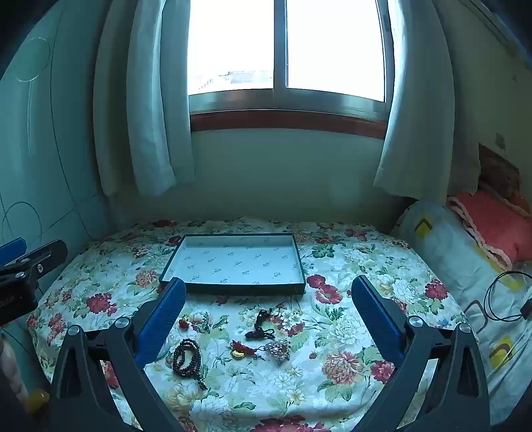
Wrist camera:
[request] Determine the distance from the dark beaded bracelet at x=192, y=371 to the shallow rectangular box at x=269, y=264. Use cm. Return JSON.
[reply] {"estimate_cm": 33.0}
